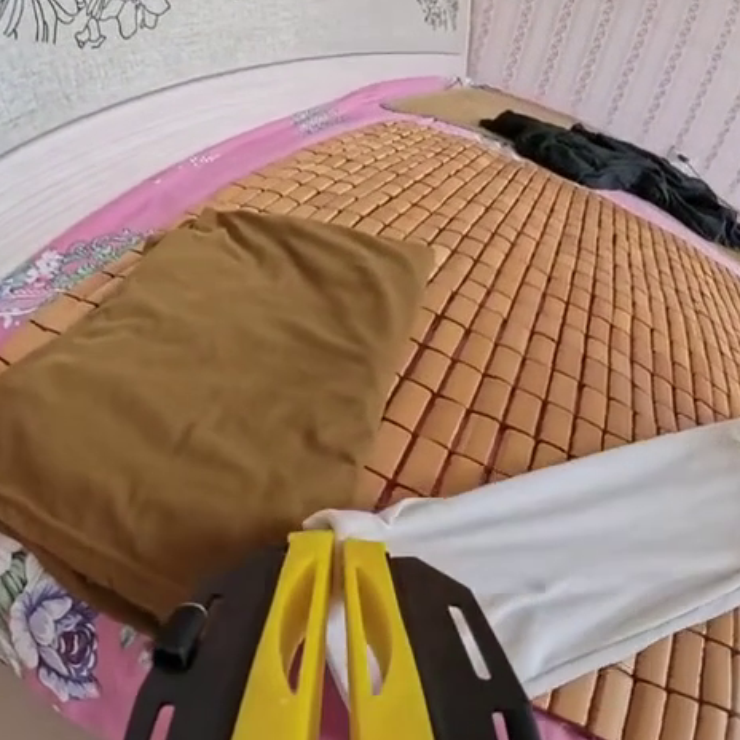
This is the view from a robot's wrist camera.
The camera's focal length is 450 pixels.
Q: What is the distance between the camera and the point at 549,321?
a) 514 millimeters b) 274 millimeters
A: a) 514 millimeters
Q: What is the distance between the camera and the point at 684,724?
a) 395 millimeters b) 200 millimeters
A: b) 200 millimeters
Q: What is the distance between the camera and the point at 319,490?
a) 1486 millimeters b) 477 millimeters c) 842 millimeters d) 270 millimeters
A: d) 270 millimeters
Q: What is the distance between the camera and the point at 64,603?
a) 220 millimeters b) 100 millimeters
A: a) 220 millimeters
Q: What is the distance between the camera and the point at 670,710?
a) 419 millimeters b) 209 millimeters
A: b) 209 millimeters
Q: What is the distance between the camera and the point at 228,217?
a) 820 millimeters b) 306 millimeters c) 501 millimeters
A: c) 501 millimeters
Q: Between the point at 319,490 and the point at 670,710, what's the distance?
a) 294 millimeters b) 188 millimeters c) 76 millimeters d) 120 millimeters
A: a) 294 millimeters
